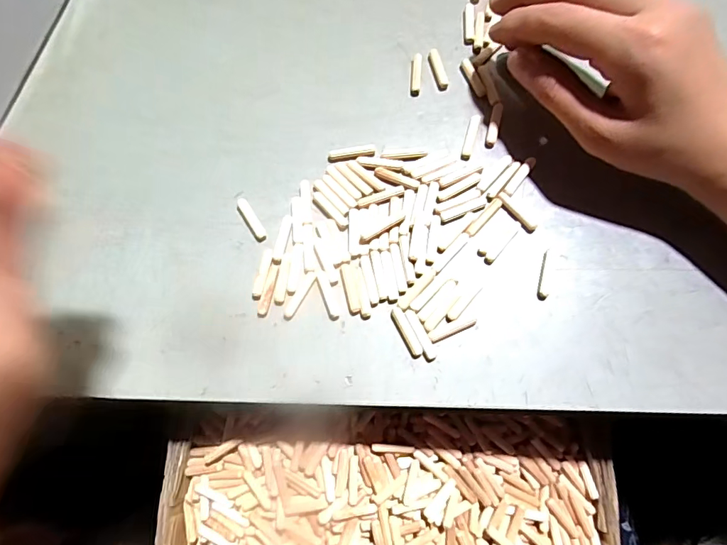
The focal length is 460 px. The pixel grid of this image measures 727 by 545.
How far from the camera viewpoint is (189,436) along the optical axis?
1.074 feet

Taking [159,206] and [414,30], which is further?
[414,30]

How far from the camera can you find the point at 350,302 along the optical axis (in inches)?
10.31

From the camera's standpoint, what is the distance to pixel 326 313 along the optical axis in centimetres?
26.3

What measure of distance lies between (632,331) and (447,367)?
10.4 centimetres

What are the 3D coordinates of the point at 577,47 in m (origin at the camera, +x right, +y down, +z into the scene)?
(0.106, -0.111, 0.226)

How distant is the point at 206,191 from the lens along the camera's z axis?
290 millimetres

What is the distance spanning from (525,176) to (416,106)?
8.5 centimetres

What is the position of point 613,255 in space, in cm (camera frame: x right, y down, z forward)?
(14.2, -1.0, 26.0)

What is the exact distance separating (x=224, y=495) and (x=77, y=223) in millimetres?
202

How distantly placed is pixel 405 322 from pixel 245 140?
16.1cm

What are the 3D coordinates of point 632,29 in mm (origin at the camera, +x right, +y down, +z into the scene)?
(122, -110, 207)

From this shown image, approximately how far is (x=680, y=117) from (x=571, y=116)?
0.048 meters

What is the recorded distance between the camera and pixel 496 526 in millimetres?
301

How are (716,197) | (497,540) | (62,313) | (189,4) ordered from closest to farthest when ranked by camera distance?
(716,197)
(62,313)
(497,540)
(189,4)

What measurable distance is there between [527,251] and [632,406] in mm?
98

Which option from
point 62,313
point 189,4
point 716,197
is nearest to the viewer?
point 716,197

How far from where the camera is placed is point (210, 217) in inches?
11.19

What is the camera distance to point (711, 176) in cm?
23.1

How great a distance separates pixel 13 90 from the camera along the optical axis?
1.016 ft

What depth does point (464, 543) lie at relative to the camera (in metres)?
0.298

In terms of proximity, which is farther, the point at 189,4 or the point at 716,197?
the point at 189,4

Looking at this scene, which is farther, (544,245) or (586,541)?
(586,541)
